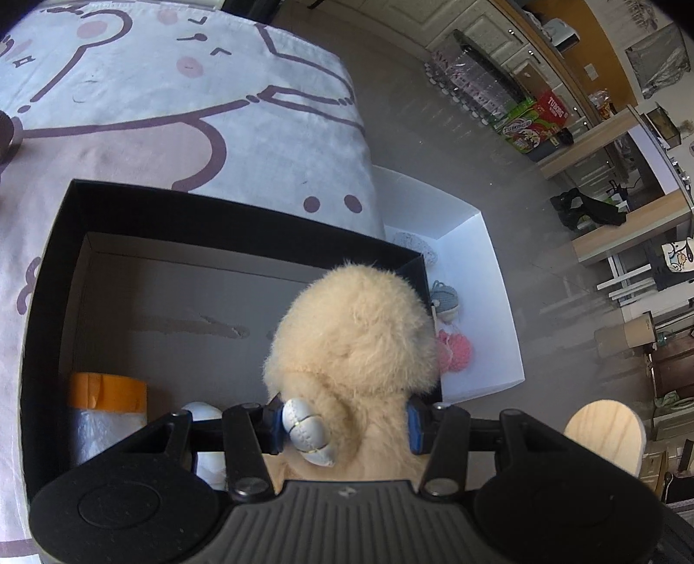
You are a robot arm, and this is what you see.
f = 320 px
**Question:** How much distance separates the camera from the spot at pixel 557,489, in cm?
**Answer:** I'd estimate 5.2 centimetres.

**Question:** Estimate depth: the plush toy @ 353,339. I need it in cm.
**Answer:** Roughly 11.7 centimetres from the viewpoint.

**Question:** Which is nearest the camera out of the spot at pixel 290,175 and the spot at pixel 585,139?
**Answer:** The spot at pixel 290,175, I think.

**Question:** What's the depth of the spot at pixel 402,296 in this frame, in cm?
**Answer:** About 12.5 centimetres from the camera.

